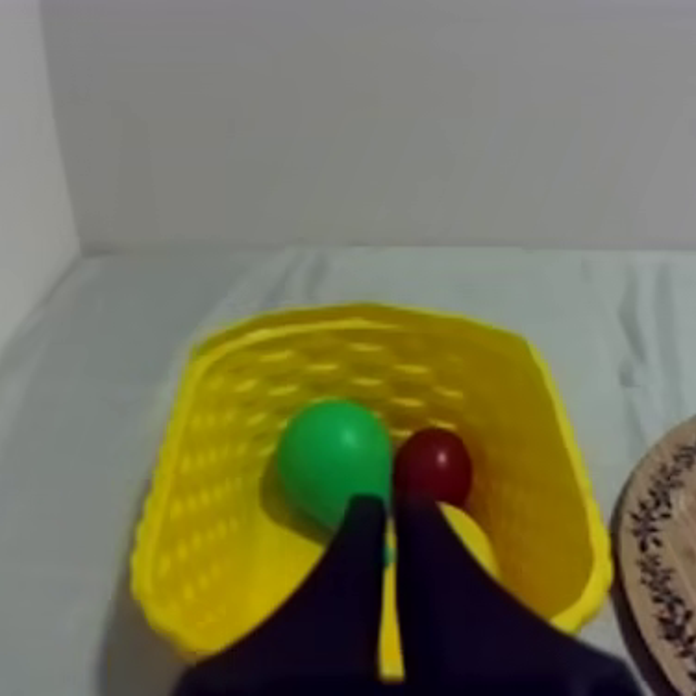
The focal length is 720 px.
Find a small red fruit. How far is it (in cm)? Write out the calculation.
Position in the image: (430, 465)
Endpoints: (394, 463), (471, 469)
Span in pixels = sqrt((471 - 394)**2 + (469 - 463)**2) = 77 px
Physical span ~ 4.3 cm
Depth = focal length * physical span / span in pixels = 720 * 4.3 / 77 = 40.2 cm
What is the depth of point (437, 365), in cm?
40.3
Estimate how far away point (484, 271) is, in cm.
63.0
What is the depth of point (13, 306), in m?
0.566
